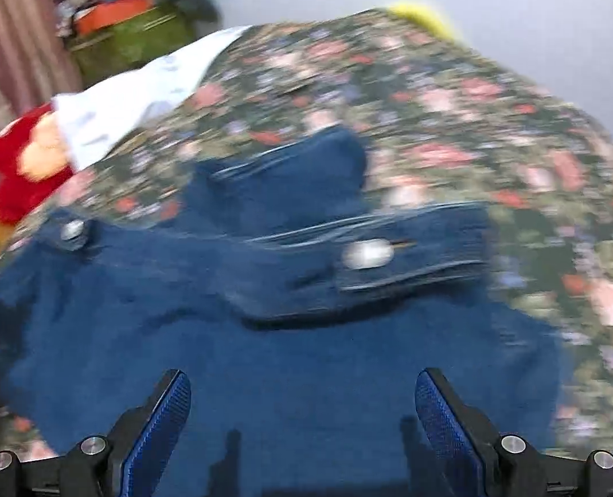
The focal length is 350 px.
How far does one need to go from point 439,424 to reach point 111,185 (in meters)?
0.42

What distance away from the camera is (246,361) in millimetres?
227

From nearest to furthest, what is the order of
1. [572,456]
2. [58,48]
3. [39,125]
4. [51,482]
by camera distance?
[51,482] < [572,456] < [39,125] < [58,48]

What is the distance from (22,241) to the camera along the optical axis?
31.9cm

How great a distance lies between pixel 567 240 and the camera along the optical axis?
25.1 cm

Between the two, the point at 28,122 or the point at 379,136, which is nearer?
the point at 379,136

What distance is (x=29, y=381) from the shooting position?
22.1cm

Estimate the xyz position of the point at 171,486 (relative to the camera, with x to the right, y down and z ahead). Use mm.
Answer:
(-83, 145, 169)

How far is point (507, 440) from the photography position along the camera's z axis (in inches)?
2.63

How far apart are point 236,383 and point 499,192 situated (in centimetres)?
25.5

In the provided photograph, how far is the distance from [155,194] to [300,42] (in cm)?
39.7

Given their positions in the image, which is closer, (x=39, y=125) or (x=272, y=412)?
(x=272, y=412)

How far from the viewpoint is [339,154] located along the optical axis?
0.24 m

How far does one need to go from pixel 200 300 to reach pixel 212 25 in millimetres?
1642

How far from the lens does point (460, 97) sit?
46.2 centimetres

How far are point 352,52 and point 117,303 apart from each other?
496mm

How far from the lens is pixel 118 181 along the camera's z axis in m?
0.38

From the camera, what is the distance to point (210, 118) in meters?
0.47

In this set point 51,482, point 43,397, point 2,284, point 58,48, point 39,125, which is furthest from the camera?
point 58,48

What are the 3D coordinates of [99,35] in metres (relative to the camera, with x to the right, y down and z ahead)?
(-0.850, -0.915, 1.084)

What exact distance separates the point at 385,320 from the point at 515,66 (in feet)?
4.26

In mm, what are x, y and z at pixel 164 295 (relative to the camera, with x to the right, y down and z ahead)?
(-114, 36, 266)

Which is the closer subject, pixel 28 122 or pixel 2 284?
pixel 2 284
